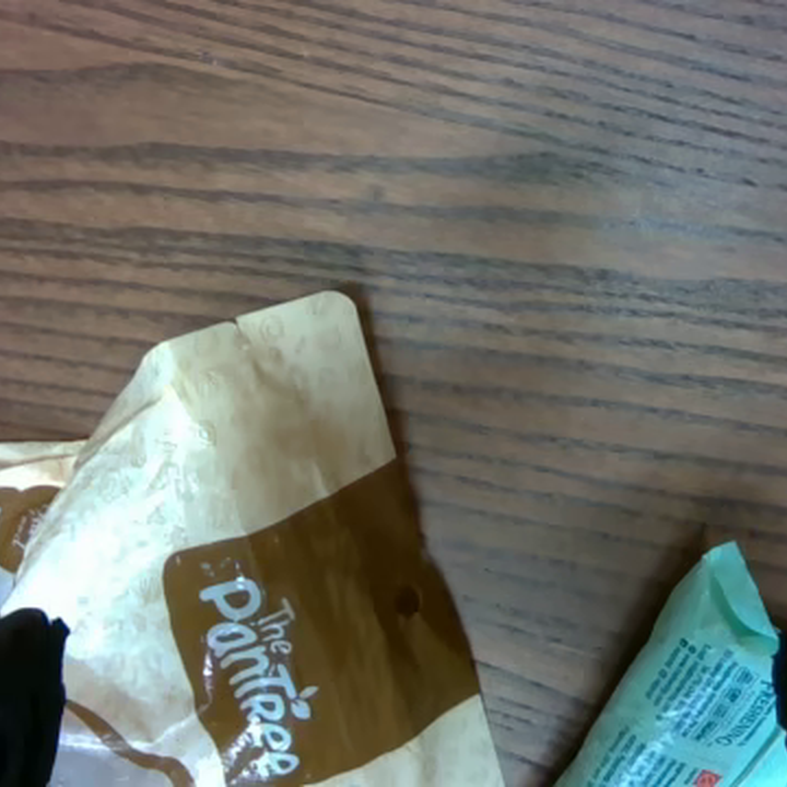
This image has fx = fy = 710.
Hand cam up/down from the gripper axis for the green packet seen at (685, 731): Down
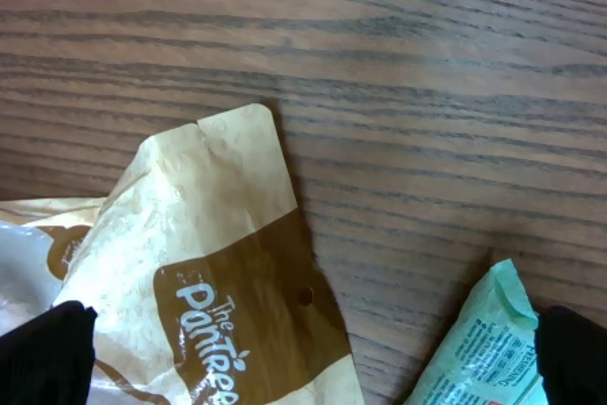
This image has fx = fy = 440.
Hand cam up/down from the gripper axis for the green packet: Down
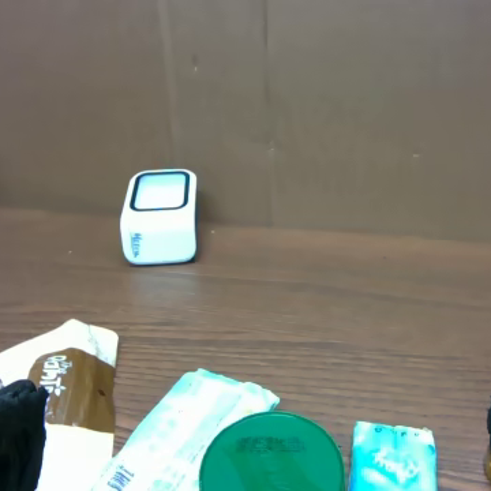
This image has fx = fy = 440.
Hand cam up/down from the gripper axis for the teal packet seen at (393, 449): Down
